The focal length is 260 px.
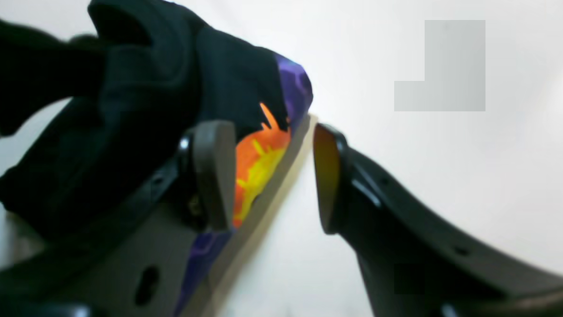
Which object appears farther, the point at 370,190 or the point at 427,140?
the point at 427,140

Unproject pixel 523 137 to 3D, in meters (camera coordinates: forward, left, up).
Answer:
(0.233, -0.212, 0.018)

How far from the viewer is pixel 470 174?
0.725 ft

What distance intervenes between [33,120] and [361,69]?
347mm

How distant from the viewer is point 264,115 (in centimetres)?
18.8

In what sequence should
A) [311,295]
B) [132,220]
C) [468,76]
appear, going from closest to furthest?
[132,220]
[311,295]
[468,76]

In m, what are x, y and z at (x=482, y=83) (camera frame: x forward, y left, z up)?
(0.260, -0.196, 0.073)

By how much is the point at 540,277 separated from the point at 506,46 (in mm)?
329

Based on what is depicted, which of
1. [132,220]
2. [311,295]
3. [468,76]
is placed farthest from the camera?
[468,76]

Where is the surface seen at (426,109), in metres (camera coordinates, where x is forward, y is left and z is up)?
(0.250, -0.136, 0.046)

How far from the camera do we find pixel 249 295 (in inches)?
7.41

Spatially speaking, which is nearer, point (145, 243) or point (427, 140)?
point (145, 243)

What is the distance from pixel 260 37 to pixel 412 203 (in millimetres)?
285

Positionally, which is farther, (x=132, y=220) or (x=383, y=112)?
(x=383, y=112)

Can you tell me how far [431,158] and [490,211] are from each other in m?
0.058

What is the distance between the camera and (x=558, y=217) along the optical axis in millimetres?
203

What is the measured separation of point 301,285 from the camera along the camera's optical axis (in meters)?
0.190

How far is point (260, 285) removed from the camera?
190 mm

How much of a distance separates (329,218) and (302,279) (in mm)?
119

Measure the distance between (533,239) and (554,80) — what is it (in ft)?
0.551

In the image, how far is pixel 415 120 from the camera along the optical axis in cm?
24.5

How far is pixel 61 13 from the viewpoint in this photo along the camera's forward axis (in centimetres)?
33.8

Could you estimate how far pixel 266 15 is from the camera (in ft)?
1.043
